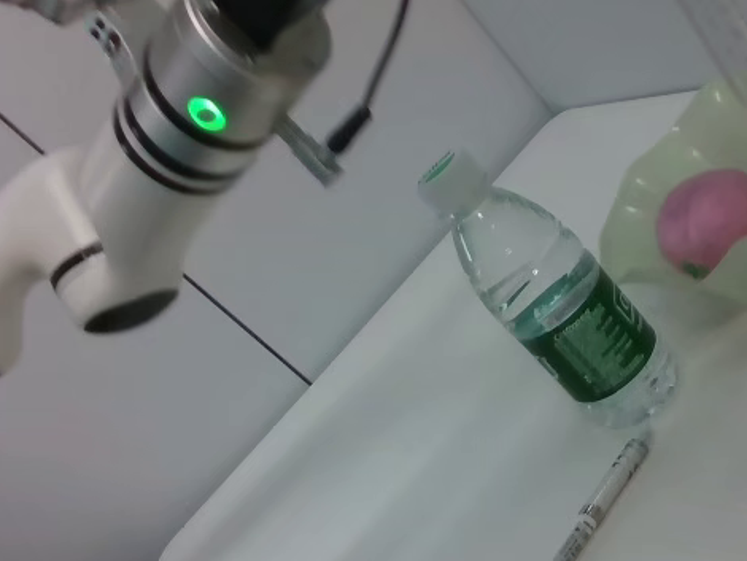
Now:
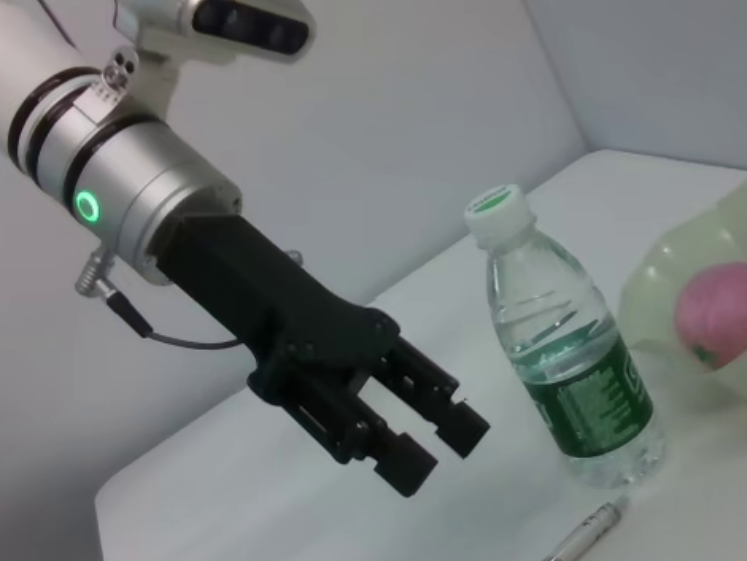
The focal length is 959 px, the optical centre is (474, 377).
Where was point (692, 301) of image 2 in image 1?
[669, 221]
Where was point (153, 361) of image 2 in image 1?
[177, 423]
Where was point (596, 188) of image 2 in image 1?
[564, 147]
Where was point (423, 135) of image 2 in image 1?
[384, 141]
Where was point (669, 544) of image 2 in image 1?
[700, 462]
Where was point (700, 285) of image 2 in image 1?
[673, 203]
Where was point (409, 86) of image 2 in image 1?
[358, 96]
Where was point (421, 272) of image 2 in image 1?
[415, 273]
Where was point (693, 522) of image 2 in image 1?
[719, 435]
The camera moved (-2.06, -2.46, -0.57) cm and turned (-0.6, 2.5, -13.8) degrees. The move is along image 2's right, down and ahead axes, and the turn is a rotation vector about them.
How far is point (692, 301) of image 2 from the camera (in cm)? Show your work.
In image 1: (669, 221)
Lens distortion: small
Corrected for the turn = (669, 221) rotated by (0.6, -2.5, 13.8) degrees = (659, 258)
Disparity in y = 258 − 301 = -43 px
Pixels from centre = 258 − 377 = -119 px
Depth = (focal length × move down − pixels from centre × move ahead) / disparity = (959 × (-2.46) − (-119) × (-0.57)) / (-43) = (-2359.14 − 67.83) / (-43) = -2426.97 / (-43) = 56.4 cm
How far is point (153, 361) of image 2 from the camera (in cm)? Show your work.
In image 1: (177, 423)
Lens distortion: small
Corrected for the turn = (177, 423) rotated by (0.6, -2.5, 13.8) degrees = (130, 335)
Disparity in y = 335 − 361 = -26 px
Pixels from centre = 335 − 377 = -42 px
Depth = (focal length × move down − pixels from centre × move ahead) / disparity = (959 × (-2.46) − (-42) × (-0.57)) / (-26) = (-2359.14 − 23.94) / (-26) = -2383.08 / (-26) = 91.7 cm
